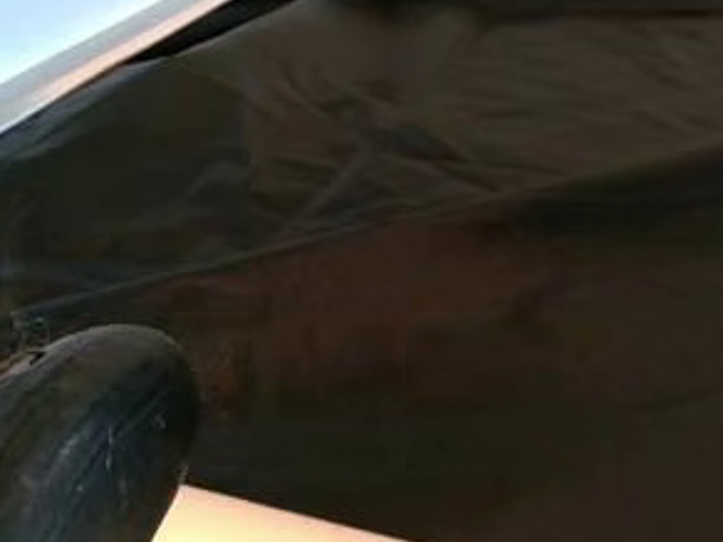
[request] quick check: the spot at (501, 194) or the spot at (521, 392) closer to cam?
[reply] The spot at (521, 392).
[request] What's the range from the camera to the spot at (87, 360)? A rough figure will do. Write numbers in words.
[reply] Three inches.
[request] Depth estimate for the spot at (55, 107), please. A rough figure will do. Write numbers in words.
[reply] Sixteen inches.
[request] depth check: the spot at (117, 431) beyond the spot at (476, 394)? Write 1 for yes and 0 for no.
[reply] 0
[request] Tell me the distance from the viewpoint to the spot at (23, 389). A rough figure will do. Write numbers in words.
[reply] Three inches.
